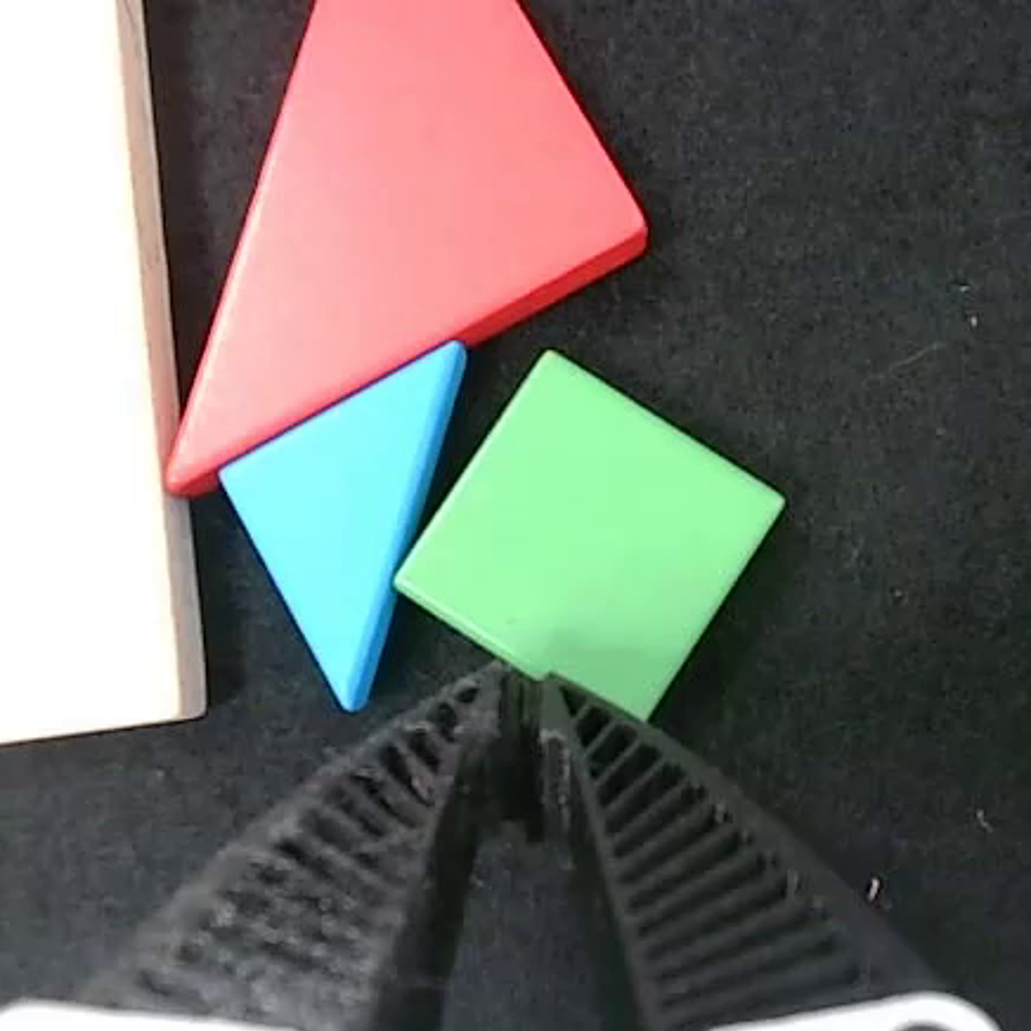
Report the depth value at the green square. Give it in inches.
approximately 5.1 inches
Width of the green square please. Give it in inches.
approximately 1.3 inches
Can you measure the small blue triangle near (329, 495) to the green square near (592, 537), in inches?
approximately 1.3 inches
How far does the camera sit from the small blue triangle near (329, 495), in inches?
approximately 5.1 inches
